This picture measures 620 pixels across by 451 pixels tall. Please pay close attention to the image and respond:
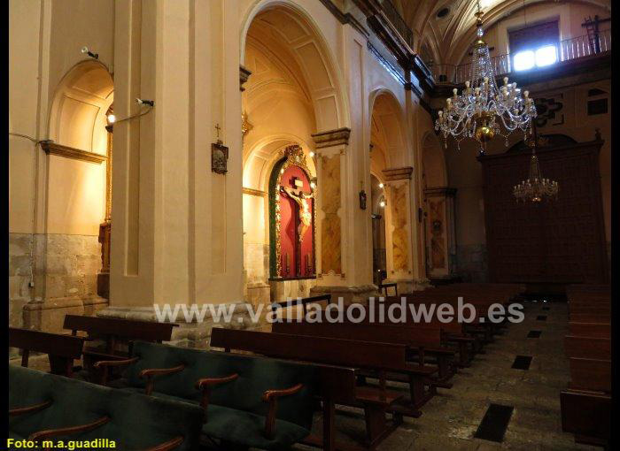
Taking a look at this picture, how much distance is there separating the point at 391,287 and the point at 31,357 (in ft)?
30.0

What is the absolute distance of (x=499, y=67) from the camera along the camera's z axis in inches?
611

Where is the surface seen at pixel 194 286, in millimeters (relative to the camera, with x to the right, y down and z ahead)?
(-1302, 683, 4961)

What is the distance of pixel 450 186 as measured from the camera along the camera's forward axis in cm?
1583

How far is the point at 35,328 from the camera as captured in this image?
19.7ft

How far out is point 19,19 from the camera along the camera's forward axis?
652 centimetres

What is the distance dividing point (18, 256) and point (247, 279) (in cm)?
656

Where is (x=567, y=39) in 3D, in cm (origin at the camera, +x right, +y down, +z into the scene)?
(851, -617, 1457)

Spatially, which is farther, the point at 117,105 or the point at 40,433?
the point at 117,105

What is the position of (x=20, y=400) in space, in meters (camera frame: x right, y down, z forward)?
(-1.60, 0.97, 2.43)

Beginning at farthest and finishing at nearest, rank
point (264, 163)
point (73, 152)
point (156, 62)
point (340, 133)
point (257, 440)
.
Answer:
1. point (264, 163)
2. point (340, 133)
3. point (73, 152)
4. point (156, 62)
5. point (257, 440)

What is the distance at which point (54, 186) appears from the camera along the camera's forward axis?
21.4 feet

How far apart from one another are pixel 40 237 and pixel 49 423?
495cm

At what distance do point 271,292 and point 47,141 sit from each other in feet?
25.7

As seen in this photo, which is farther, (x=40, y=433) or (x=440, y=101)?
(x=440, y=101)

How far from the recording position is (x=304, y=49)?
833 cm

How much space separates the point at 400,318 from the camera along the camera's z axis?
5.82 m

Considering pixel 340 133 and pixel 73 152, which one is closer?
pixel 73 152

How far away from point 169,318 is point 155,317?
17cm

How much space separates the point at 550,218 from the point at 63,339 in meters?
13.8

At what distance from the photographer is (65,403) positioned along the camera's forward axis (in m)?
2.23

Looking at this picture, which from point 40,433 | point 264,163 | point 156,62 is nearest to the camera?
point 40,433

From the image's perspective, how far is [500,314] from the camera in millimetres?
7754
